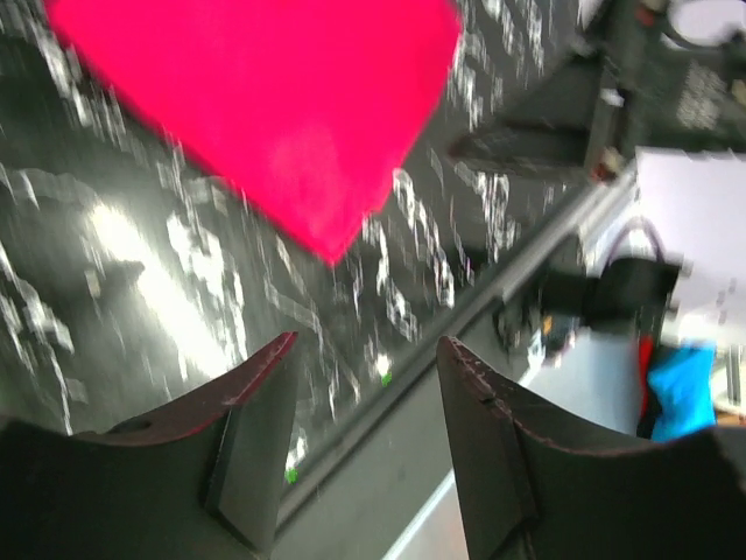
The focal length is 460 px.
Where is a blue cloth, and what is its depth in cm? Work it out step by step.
Position in the image: (680, 382)
Edge pixels: (655, 394), (710, 394)
Apparent span = 710 − 655 = 55 px
Real span ≈ 9.9 cm
Distance from the camera = focal length × real span / apparent span = 460 × 9.9 / 55 = 82.8 cm
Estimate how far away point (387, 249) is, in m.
0.404
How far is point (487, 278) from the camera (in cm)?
50.4
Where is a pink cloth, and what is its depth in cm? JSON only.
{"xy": [298, 99], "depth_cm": 30.2}
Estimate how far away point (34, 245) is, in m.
0.243
